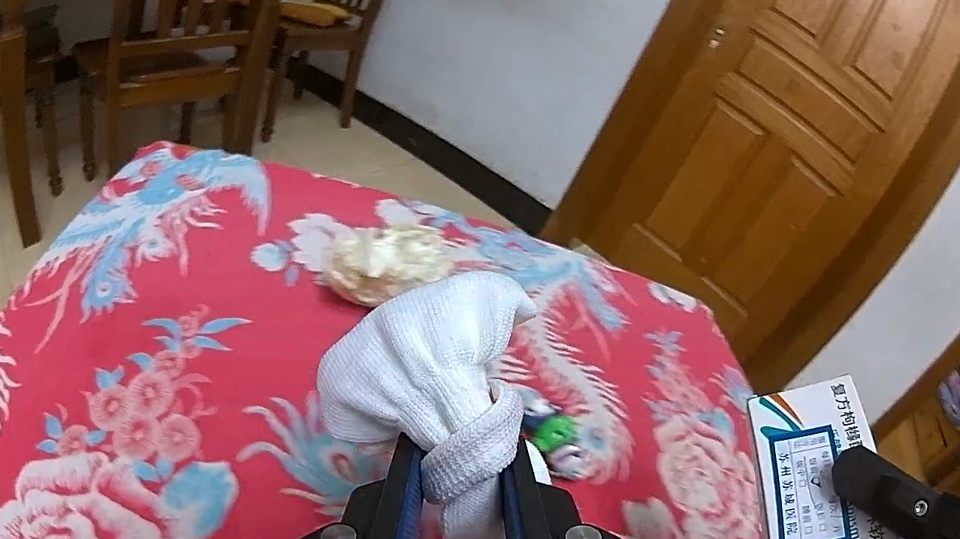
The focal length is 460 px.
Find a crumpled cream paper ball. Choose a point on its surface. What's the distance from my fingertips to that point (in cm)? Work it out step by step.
Where the fingertips would meet: at (465, 448), depth ≈ 13.1 cm
Crumpled cream paper ball: at (387, 261), depth ≈ 23.8 cm
Ahead = object depth - fingertip depth = 23.8 - 13.1 = 10.7 cm
Right of the fingertips ≈ -4.1 cm
Down from the fingertips ≈ -6.9 cm
Straight-line distance = √(ahead² + right² + down²) = √(10.7² + (-4.1)² + (-6.9)²) = 13.4 cm
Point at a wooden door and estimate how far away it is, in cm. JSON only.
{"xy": [815, 77], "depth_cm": 99.3}
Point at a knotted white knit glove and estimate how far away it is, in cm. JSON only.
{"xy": [432, 370], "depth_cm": 10.9}
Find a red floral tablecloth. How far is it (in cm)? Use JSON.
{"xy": [101, 415], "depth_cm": 15.7}
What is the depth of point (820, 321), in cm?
111.4
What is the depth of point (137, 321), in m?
0.197
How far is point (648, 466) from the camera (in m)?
0.265
